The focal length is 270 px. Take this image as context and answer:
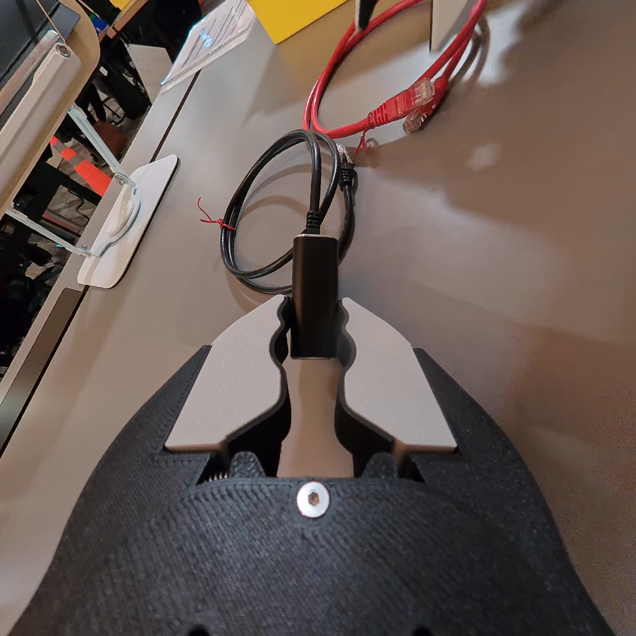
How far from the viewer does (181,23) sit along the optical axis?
2.018 m

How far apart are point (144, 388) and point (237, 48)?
1.790 ft

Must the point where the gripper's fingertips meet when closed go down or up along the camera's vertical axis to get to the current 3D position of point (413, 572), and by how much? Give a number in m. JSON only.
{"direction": "down", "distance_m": 0.049}

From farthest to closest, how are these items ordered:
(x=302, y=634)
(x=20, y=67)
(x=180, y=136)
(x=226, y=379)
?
1. (x=180, y=136)
2. (x=20, y=67)
3. (x=226, y=379)
4. (x=302, y=634)

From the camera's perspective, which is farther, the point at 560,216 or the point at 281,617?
the point at 560,216

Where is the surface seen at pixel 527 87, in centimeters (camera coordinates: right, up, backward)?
(12.6, 13.8, -16.0)

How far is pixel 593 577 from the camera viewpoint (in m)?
0.089

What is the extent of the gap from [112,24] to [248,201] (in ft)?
10.271

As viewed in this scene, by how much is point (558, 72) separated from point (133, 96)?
4690mm

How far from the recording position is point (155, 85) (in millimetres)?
2090

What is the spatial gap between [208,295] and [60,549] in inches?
8.68

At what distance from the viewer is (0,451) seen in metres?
0.370

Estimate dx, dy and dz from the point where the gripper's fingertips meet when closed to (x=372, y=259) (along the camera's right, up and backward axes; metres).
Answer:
(0.037, 0.029, -0.030)

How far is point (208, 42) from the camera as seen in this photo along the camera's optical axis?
53.1 cm

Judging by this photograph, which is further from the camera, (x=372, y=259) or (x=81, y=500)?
(x=372, y=259)

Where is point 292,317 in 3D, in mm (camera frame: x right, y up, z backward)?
(-11, 0, -120)

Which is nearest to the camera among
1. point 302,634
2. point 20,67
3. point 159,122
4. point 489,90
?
point 302,634

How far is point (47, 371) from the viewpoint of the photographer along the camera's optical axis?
38.3 centimetres

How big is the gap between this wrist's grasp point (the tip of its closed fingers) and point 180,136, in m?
0.462

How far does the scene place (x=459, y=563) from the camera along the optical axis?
0.042m

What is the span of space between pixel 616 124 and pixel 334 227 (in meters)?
0.153

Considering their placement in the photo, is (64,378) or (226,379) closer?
(226,379)

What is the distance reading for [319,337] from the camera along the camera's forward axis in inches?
4.59

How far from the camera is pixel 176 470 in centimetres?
5.8

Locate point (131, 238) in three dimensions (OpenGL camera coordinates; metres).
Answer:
(-0.268, 0.114, -0.383)

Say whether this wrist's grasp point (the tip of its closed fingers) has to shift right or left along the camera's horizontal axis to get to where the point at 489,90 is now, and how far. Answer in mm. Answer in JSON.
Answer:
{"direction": "right", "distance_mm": 112}

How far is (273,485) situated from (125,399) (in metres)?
0.279
